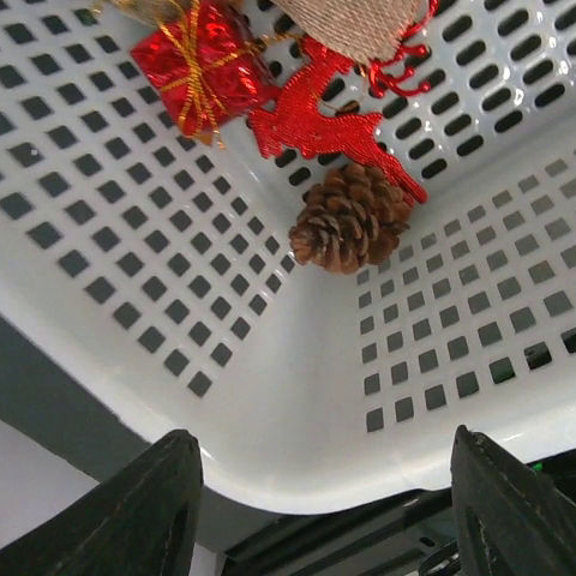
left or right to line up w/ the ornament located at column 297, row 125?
left

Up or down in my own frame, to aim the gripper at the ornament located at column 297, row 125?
up

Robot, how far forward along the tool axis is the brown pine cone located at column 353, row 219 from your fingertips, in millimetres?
93 millimetres

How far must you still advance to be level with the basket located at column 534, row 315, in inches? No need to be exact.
2 inches

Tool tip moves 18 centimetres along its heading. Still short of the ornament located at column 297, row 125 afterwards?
no

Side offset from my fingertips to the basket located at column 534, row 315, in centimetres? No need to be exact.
6 centimetres to the right

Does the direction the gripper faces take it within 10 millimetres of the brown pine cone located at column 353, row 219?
no

